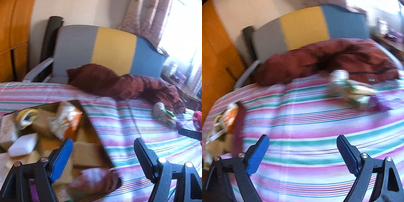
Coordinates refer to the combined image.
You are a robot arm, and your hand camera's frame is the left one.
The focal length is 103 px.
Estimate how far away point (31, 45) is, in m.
0.86
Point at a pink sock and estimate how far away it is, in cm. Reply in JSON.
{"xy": [95, 176], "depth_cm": 16.9}
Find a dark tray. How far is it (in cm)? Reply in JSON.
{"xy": [104, 154], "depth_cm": 20.7}
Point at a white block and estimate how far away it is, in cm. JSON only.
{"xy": [21, 144], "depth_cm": 15.4}
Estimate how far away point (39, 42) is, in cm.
86.1
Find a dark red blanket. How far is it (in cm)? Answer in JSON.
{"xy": [122, 84], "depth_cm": 38.7}
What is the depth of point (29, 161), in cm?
13.7
